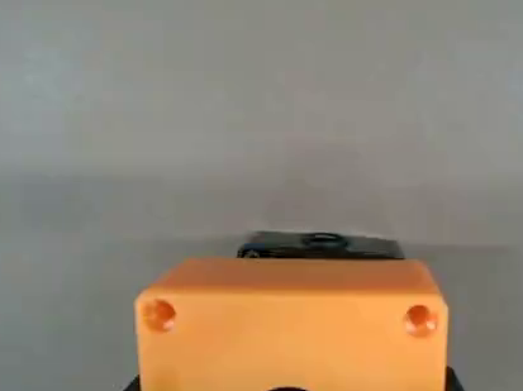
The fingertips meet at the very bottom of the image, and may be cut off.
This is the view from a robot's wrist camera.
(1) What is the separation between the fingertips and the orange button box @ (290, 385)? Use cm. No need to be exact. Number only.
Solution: 4
